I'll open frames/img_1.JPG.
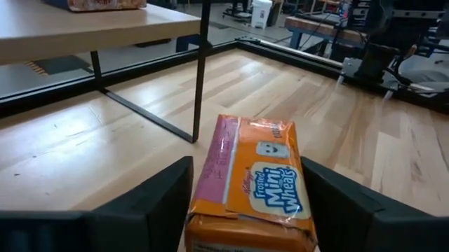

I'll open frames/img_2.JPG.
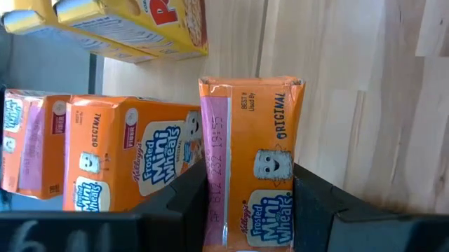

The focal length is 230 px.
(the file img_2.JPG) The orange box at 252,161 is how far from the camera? 3.1 inches from the camera.
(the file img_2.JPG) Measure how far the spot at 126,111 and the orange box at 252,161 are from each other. 2.4 inches or so.
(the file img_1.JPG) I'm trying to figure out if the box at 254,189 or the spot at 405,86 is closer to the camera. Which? The box at 254,189 sits closer.
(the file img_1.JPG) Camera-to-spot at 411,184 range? Maybe 11.0 inches.
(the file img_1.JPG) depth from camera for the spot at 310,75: Roughly 22.7 inches from the viewpoint.
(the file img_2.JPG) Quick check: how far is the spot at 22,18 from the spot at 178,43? Straight line: 3.9 inches.
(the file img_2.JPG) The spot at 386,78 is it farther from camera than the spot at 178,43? Yes
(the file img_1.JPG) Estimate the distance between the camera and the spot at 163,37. 7.0 inches, roughly.
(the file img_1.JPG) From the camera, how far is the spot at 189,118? Roughly 13.3 inches.
